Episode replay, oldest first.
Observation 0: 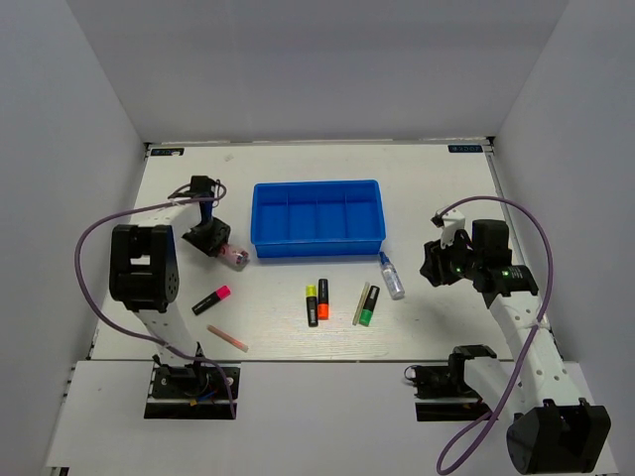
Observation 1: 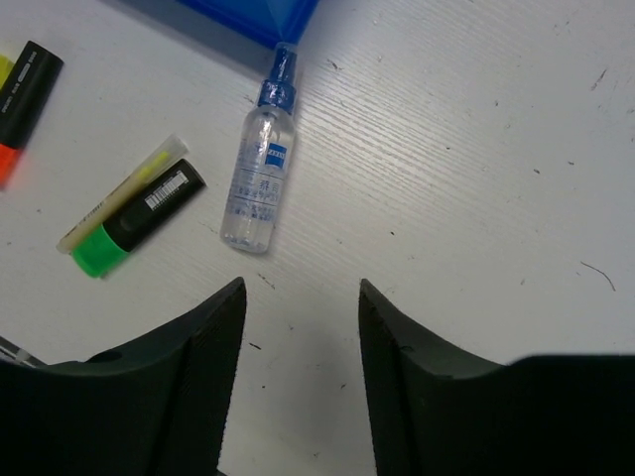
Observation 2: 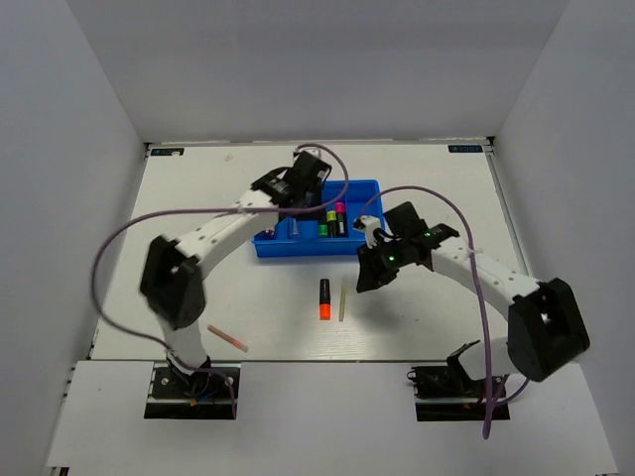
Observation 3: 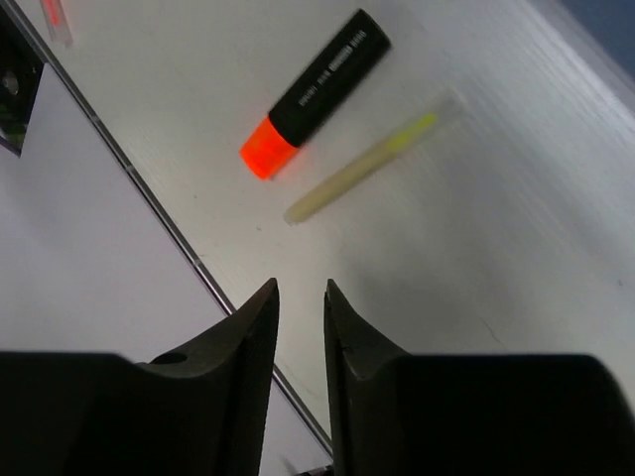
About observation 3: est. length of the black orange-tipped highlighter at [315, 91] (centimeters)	10.5
